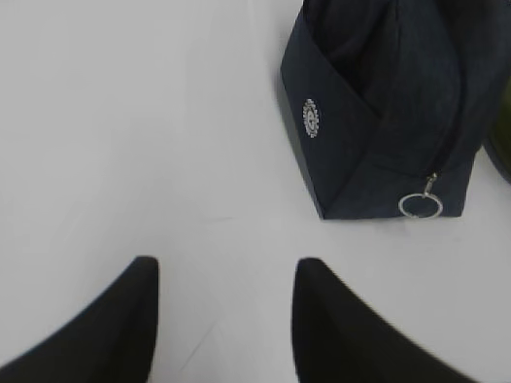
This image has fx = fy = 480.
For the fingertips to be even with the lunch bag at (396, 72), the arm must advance 203mm.
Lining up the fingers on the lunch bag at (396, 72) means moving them 110mm right and 15mm up.
